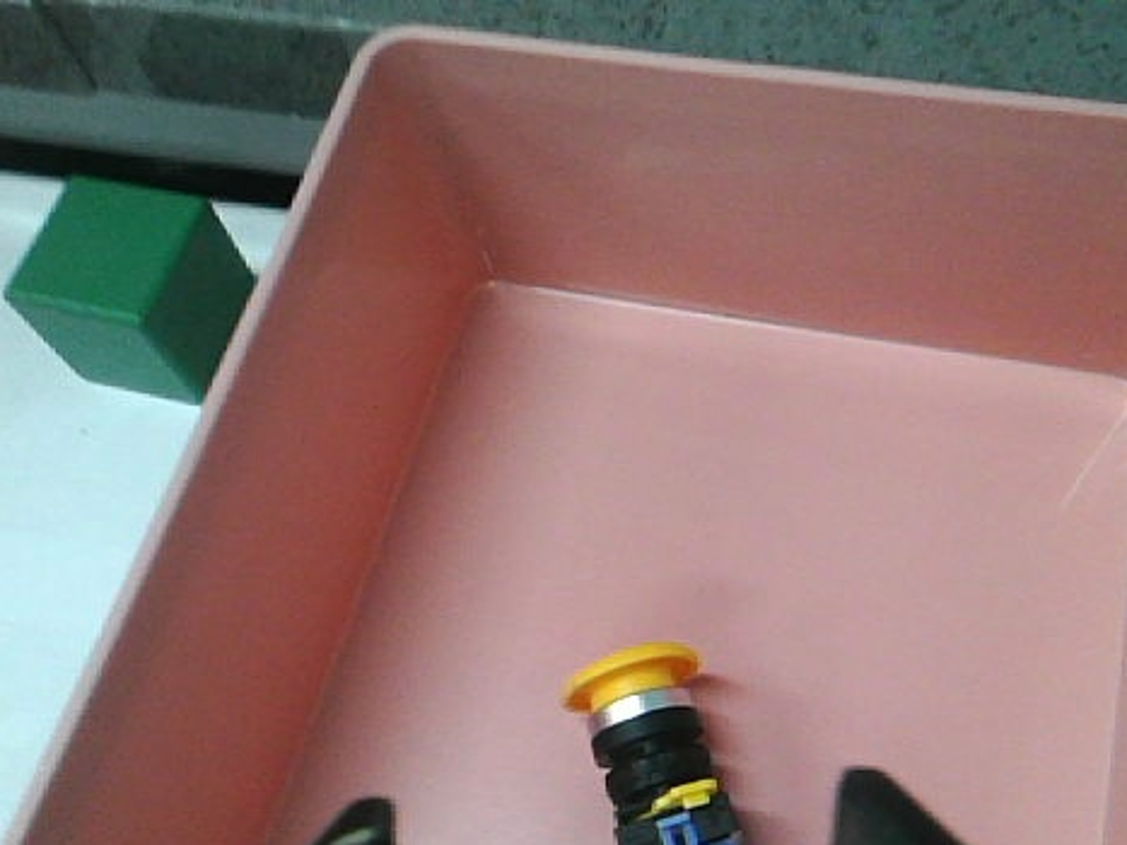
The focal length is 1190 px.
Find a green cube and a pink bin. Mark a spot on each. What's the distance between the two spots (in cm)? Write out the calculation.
Green cube: at (133, 278), depth: about 35.8 cm
Pink bin: at (889, 392), depth: about 37.0 cm
Offset across the image: about 23.2 cm
Depth offset = 37.0 - 35.8 = 1.2 cm
Straight-line distance = sqrt(offset across the image^2 + depth offset^2) = sqrt(23.2^2 + 1.2^2) = 23.2 cm
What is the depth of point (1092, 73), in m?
0.30
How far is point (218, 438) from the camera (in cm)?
27.3
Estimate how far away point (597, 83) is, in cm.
30.9
